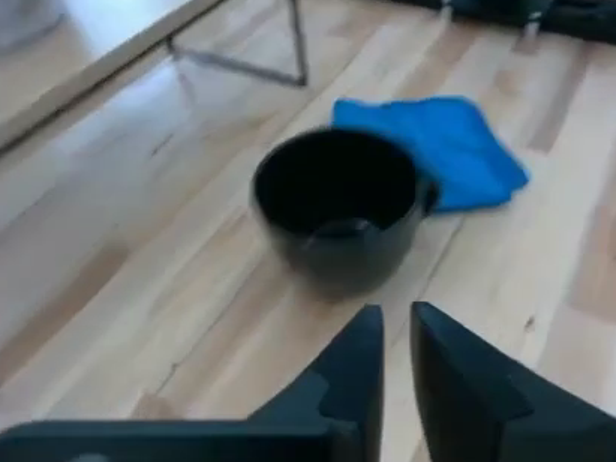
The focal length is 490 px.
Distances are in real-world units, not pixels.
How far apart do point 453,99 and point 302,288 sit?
25.8 centimetres

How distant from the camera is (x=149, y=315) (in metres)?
0.37

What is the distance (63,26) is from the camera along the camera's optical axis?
35.4 cm

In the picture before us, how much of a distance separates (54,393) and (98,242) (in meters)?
0.13

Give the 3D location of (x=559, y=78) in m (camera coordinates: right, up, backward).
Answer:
(0.273, 0.165, -0.506)

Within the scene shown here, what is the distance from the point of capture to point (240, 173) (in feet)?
1.52

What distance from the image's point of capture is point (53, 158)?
510mm

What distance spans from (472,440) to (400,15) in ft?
2.14

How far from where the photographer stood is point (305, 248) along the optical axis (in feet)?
0.94

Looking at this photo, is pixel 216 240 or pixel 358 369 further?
pixel 216 240

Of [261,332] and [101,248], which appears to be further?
[101,248]

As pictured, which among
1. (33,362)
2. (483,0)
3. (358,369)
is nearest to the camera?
(358,369)

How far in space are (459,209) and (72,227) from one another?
33.5 cm

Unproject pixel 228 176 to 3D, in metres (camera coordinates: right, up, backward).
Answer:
(-0.073, 0.051, -0.462)

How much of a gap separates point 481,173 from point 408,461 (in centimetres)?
24.5

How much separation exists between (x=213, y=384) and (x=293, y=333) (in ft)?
0.21

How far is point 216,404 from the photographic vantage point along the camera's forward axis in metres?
0.32

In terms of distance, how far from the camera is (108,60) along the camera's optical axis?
32.5cm

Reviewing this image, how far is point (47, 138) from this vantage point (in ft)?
1.75

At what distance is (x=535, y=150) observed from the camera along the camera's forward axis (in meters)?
0.44

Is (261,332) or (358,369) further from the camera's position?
(261,332)

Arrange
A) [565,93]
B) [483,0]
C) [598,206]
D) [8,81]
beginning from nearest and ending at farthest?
[8,81] < [598,206] < [565,93] < [483,0]

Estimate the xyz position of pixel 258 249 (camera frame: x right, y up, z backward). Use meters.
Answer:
(-0.039, -0.015, -0.399)
